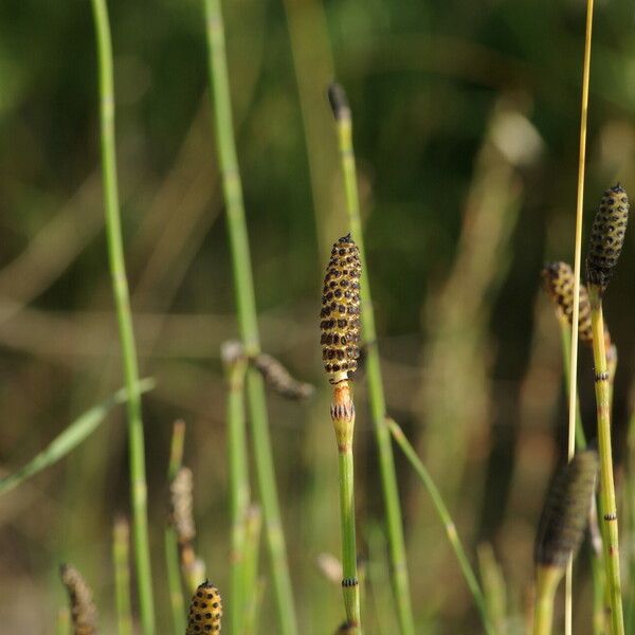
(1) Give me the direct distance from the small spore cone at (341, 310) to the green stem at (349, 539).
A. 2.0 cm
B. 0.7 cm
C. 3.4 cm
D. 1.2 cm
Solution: C
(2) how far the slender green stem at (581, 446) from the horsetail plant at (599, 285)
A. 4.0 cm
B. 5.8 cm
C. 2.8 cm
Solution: B
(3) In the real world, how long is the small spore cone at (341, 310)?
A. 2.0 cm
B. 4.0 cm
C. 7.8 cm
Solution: A
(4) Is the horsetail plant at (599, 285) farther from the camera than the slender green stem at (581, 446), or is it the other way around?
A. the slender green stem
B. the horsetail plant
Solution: A
